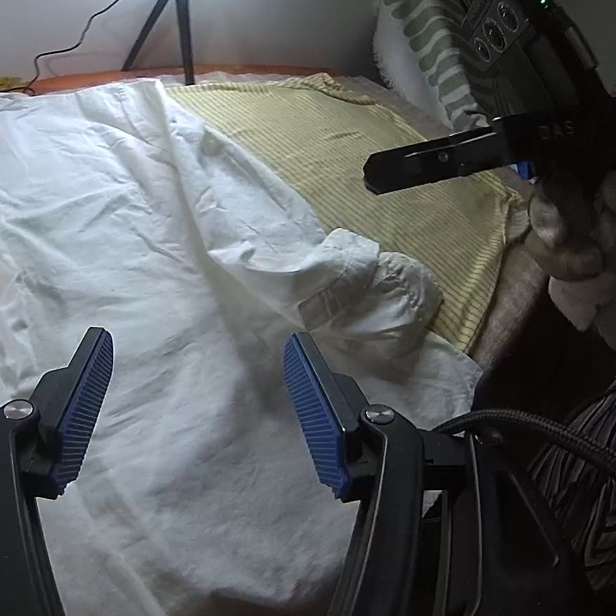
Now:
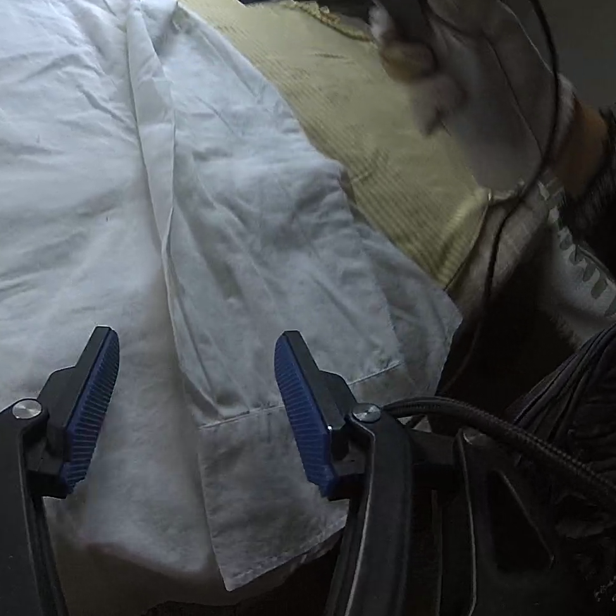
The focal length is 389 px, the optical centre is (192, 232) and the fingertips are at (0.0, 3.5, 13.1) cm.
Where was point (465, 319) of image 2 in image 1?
[486, 369]
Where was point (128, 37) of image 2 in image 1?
[176, 167]
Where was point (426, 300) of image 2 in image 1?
[449, 364]
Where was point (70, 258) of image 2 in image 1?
[164, 392]
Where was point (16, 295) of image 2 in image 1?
[129, 426]
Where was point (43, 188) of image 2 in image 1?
[130, 334]
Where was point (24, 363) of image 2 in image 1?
[149, 476]
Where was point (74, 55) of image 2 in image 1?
[123, 195]
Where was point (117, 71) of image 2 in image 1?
[163, 209]
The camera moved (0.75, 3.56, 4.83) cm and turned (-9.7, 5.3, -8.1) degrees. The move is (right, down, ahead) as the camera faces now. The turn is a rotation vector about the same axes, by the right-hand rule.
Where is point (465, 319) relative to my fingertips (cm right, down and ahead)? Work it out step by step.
In image 1: (486, 369)
Lens distortion: too large to triangulate
Estimated depth ≈ 20.8 cm
Right of the camera ≈ 18.3 cm
Down from the camera ≈ 5.8 cm
Offset = (right, down, depth) - fingertips = (18.3, 5.8, 20.8) - (0.0, 3.5, 13.1) = (18.3, 2.3, 7.7) cm
Between the fingers? no
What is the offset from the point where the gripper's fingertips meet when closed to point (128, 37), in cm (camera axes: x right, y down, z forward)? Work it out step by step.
In image 1: (176, 167)
Lens distortion: too large to triangulate
Estimated depth ≈ 27.2 cm
Right of the camera ≈ -5.0 cm
Down from the camera ≈ -15.1 cm
Offset = (right, down, depth) - fingertips = (-5.0, -15.1, 27.2) - (0.0, 3.5, 13.1) = (-5.0, -18.6, 14.1) cm
Between the fingers? no
